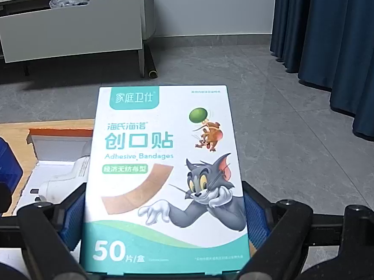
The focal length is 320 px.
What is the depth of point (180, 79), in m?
1.466
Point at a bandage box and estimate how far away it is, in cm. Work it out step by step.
Location: (162, 180)
Endpoints: (87, 180), (241, 180)
Apparent span = 241 - 87 = 154 px
Real span ≈ 6.2 cm
Distance from the camera = focal length · real span / apparent span = 320 · 6.2 / 154 = 12.9 cm
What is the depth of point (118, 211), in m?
0.116
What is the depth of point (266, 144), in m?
1.040
